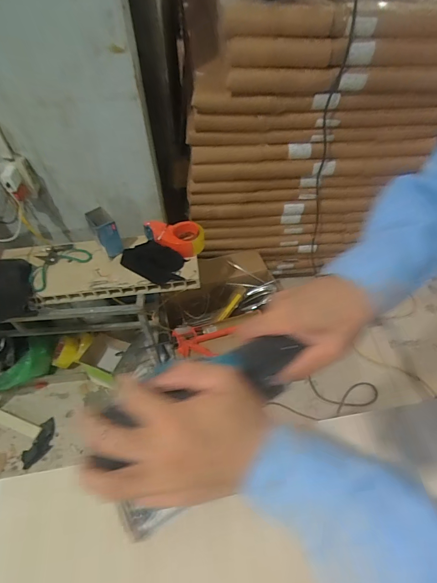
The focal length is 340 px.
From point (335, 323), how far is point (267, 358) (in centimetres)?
6.6

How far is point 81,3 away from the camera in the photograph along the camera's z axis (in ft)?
2.247

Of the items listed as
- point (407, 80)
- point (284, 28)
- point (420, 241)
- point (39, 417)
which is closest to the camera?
point (420, 241)

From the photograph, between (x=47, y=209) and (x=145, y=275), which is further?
(x=47, y=209)

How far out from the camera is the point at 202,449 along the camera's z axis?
0.231m

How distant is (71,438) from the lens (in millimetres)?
1146

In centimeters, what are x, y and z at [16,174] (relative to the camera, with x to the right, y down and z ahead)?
(-53.8, -30.9, 90.7)

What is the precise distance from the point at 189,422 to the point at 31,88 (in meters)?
0.884

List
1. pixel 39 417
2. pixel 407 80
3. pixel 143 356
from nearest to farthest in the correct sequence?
1. pixel 407 80
2. pixel 39 417
3. pixel 143 356

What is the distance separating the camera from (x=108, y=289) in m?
0.942

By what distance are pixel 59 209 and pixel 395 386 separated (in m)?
1.351

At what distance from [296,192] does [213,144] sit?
0.353 m

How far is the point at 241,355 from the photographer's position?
0.982ft

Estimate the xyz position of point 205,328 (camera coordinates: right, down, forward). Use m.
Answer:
(-0.046, 0.125, 1.135)

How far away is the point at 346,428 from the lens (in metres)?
0.395

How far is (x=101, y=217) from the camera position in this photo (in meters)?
0.964

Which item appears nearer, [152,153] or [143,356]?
[152,153]

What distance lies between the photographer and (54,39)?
778 mm

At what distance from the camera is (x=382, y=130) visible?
1086 millimetres

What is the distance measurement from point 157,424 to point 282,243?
122.0 cm

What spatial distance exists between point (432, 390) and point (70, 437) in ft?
4.371

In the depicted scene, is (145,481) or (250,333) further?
(250,333)

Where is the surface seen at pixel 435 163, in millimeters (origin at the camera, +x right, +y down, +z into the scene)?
(223, -131, 352)
